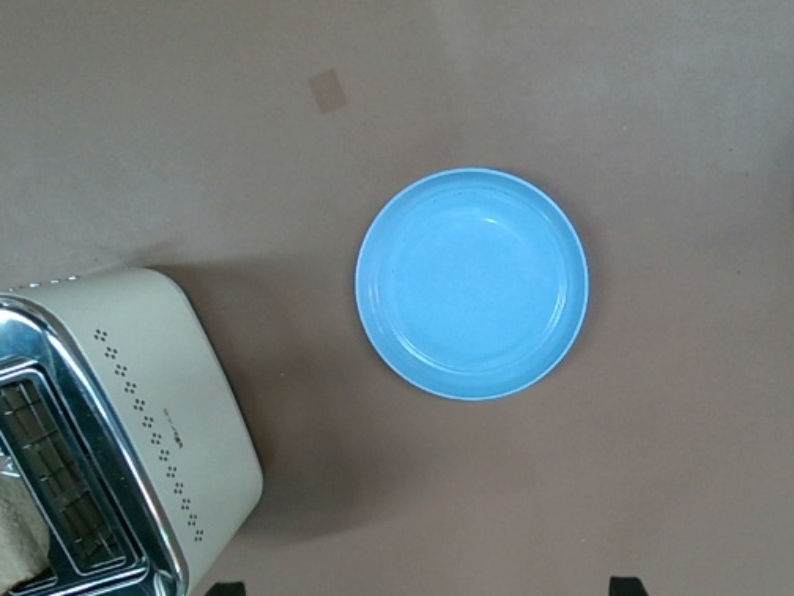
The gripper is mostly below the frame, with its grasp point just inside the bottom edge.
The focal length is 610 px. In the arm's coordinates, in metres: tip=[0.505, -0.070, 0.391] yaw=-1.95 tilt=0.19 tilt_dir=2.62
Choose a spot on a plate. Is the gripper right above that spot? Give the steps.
Plate: at (471, 276)
Going straight down, the gripper lands at: (470, 312)
Error right in the image ≈ 0.001 m
Error up in the image ≈ 0.032 m
Image right, in the arm's axes = (cos(yaw), sin(yaw)) = (cos(-1.95), sin(-1.95)) = (-0.370, -0.929)
Image up, in the arm's axes = (-sin(yaw), cos(yaw)) = (0.929, -0.370)
Move = error right * image right + error up * image up = 0.001 * (-0.370, -0.929) + 0.032 * (0.929, -0.370) = (0.029, -0.013) m
Goal = tip + move = (0.505, -0.070) + (0.029, -0.013) = (0.534, -0.083) m
Distance to move = sqrt(0.029^2 + (-0.013)^2) = 0.032 m
Lined up (within 0.02 m)? 0.032 >= 0.02, so no
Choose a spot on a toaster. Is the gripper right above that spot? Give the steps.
Toaster: at (96, 393)
Going straight down, the gripper lands at: (470, 312)
Error right in the image ≈ -0.235 m
Error up in the image ≈ -0.014 m
Image right, in the arm's axes = (cos(yaw), sin(yaw)) = (cos(-1.95), sin(-1.95)) = (-0.370, -0.929)
Image up, in the arm's axes = (-sin(yaw), cos(yaw)) = (0.929, -0.370)
Move = error right * image right + error up * image up = -0.235 * (-0.370, -0.929) + (-0.014) * (0.929, -0.370) = (0.074, 0.223) m
Goal = tip + move = (0.505, -0.070) + (0.074, 0.223) = (0.579, 0.153) m
Distance to move = sqrt(0.074^2 + 0.223^2) = 0.235 m
Lined up (within 0.02 m)? 0.235 >= 0.02, so no
